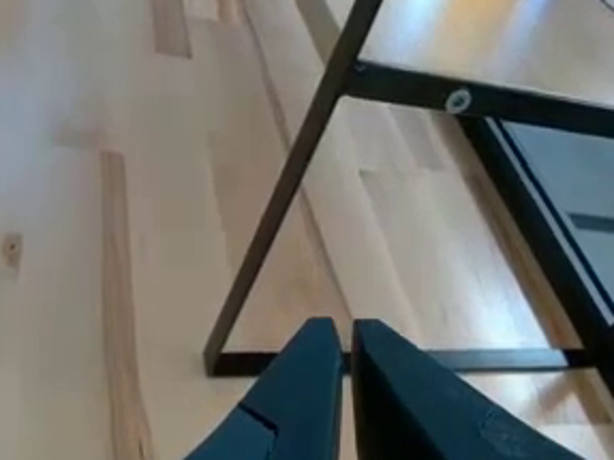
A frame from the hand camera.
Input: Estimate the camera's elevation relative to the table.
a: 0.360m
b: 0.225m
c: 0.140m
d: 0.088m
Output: b: 0.225m
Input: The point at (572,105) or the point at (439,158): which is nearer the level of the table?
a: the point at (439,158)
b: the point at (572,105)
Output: a: the point at (439,158)
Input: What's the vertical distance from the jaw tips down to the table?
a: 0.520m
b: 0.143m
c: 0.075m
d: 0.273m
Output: b: 0.143m
